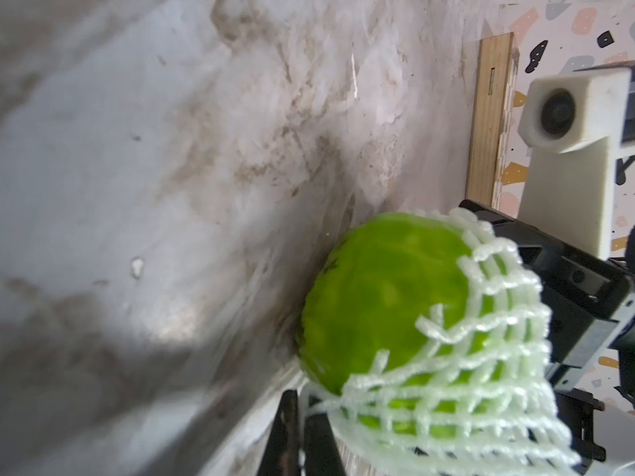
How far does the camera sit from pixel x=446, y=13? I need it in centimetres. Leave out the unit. 21.6
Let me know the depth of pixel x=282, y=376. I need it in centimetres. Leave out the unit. 10.8
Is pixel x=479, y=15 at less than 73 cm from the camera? yes
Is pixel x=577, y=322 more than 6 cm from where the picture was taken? yes
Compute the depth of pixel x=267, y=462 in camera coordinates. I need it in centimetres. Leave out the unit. 6.4
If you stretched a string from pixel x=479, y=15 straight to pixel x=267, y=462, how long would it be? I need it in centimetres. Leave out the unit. 39.2
